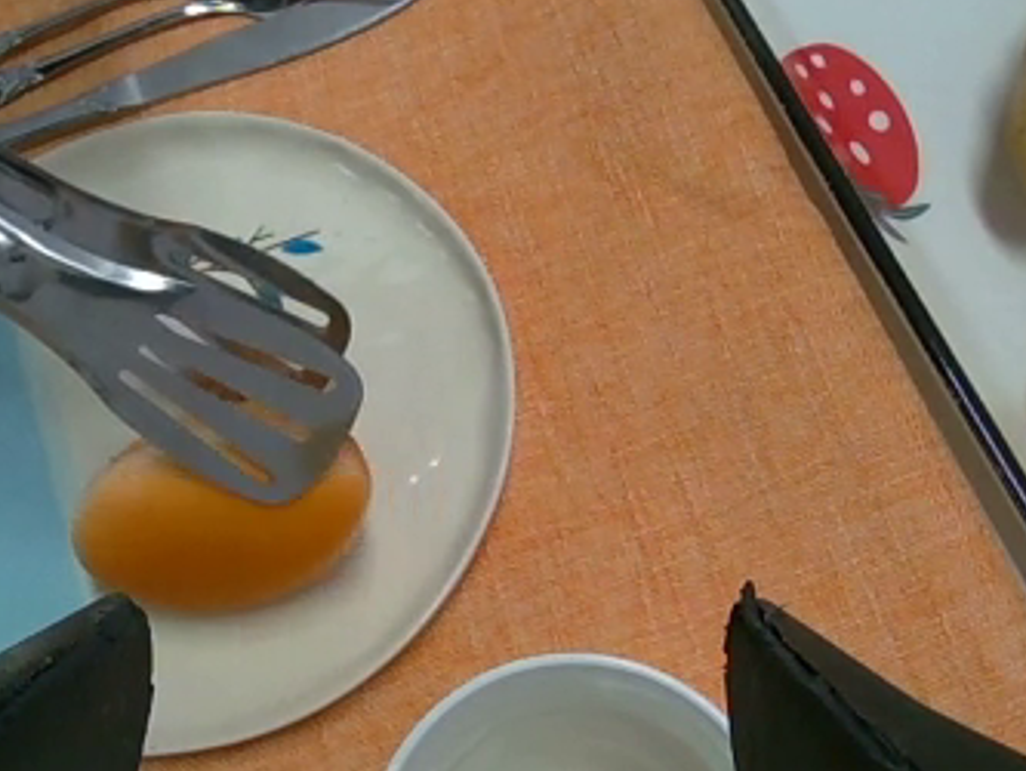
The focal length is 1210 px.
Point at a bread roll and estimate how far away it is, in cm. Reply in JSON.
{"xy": [217, 528], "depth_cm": 30.7}
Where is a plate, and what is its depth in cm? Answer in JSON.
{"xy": [395, 291], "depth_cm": 37.7}
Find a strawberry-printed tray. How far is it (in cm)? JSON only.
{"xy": [950, 306], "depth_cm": 36.9}
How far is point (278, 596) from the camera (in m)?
0.33
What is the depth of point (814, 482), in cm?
34.6
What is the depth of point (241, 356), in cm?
28.2
